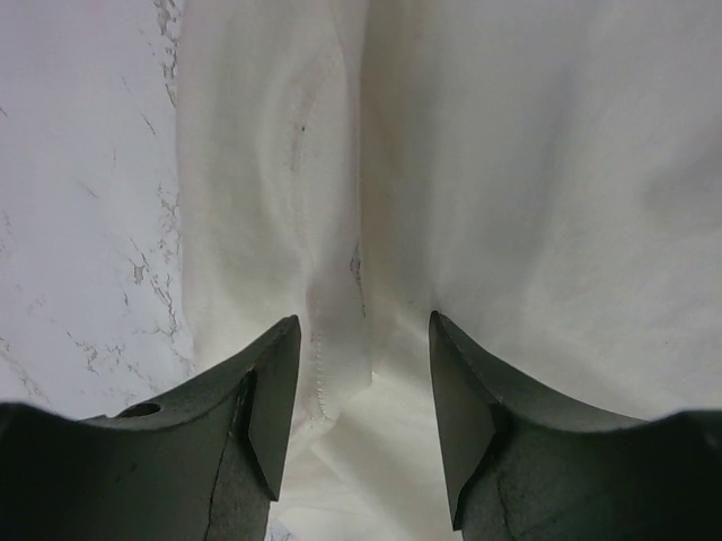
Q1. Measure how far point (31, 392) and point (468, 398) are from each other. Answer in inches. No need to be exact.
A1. ~13 inches

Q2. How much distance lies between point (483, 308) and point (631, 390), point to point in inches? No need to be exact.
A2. ~2 inches

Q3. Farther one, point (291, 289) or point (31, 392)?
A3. point (31, 392)

